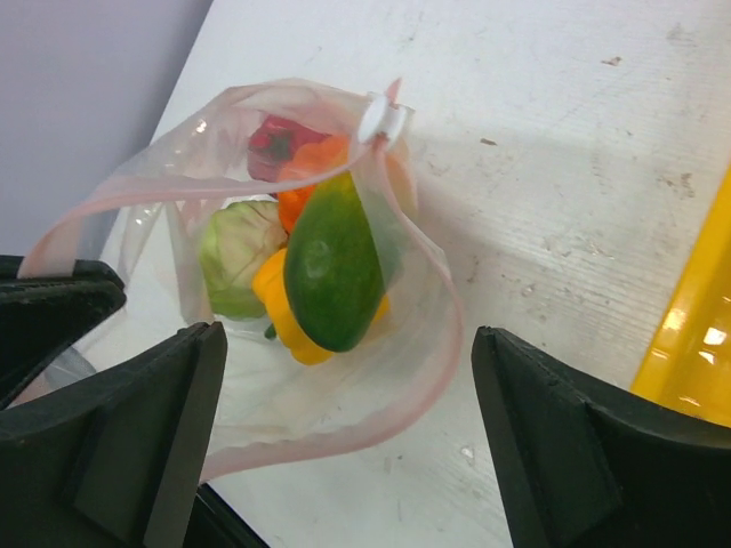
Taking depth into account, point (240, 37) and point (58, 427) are 54cm apart.
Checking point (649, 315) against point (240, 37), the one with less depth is point (649, 315).
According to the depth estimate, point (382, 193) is 16cm from the camera.
